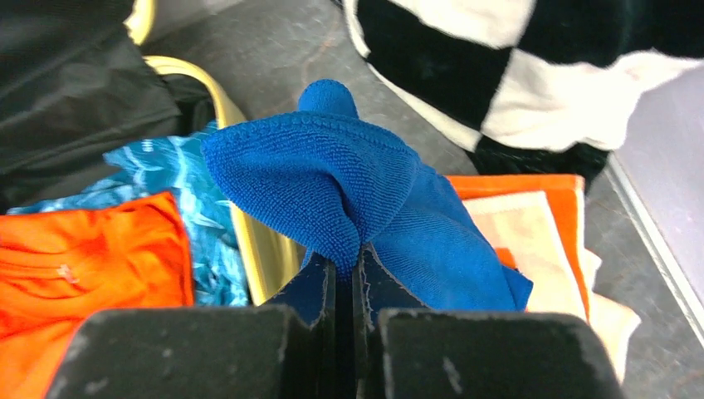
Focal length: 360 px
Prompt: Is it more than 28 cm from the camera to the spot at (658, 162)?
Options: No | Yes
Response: Yes

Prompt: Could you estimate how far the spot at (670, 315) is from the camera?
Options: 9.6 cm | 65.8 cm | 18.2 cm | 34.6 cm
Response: 34.6 cm

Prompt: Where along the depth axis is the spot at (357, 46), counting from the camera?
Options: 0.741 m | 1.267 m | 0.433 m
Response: 0.433 m

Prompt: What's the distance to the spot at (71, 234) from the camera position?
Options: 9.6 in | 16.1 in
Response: 16.1 in

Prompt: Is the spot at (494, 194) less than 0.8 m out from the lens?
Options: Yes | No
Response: Yes

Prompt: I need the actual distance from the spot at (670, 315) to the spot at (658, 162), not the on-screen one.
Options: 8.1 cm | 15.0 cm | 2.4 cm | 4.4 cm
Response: 15.0 cm

